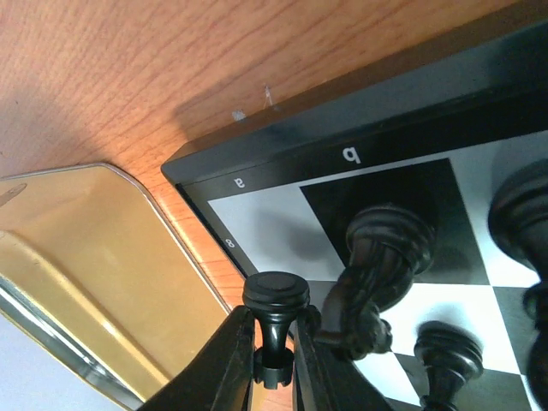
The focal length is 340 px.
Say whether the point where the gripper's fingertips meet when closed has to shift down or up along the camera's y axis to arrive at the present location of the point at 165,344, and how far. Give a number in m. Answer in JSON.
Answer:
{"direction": "down", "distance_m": 0.031}

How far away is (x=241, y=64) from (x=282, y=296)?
0.191ft

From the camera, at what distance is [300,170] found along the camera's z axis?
72 millimetres

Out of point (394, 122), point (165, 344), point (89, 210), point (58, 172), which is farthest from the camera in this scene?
point (58, 172)

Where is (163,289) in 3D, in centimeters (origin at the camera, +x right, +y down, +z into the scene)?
(-4.9, 3.8, 15.0)

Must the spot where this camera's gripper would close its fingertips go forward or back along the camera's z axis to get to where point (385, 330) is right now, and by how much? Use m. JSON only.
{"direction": "back", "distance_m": 0.038}

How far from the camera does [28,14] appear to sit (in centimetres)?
10.8

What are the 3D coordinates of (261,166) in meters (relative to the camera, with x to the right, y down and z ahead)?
(-0.003, -0.009, 0.077)

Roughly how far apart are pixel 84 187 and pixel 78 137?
0.084 feet

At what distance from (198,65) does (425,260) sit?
7.3 cm

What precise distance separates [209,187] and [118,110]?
5.4cm

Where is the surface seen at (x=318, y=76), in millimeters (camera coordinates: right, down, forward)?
(10, -28, 75)

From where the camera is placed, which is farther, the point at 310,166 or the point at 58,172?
the point at 58,172

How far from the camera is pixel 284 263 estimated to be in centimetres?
9.8

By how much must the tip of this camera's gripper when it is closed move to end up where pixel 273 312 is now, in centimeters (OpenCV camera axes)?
(-0.2, -0.6, -1.3)

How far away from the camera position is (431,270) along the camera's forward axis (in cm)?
7.3

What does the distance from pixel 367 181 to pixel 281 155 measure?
0.019 m

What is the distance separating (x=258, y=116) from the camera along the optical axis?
8.3cm

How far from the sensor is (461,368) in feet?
0.257

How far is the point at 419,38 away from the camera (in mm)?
61

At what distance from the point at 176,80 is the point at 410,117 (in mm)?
69

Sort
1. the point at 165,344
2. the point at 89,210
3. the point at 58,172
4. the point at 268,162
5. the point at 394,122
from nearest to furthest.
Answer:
the point at 394,122 → the point at 268,162 → the point at 89,210 → the point at 165,344 → the point at 58,172

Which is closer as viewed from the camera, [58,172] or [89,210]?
[89,210]

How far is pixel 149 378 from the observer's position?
0.144 m

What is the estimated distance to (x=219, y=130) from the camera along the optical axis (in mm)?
94

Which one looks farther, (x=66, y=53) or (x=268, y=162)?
(x=66, y=53)

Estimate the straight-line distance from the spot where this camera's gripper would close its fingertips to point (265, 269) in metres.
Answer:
0.016
